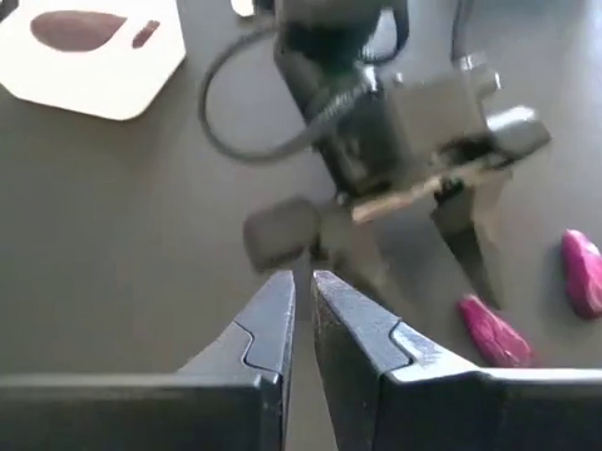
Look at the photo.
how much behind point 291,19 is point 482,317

Measured from the camera, point 482,317 sits behind point 291,19 by 0.059 m.

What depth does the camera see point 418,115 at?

Seen from the camera, point 418,115 lies at a depth of 0.184 m.

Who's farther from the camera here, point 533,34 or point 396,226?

Of point 533,34 and point 396,226, the more distant from the viewpoint is point 533,34.

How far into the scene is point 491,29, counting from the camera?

The camera's distance to point 491,29 comes out to 0.434 m.

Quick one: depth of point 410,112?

The estimated depth of point 410,112 from the camera is 0.184 m.

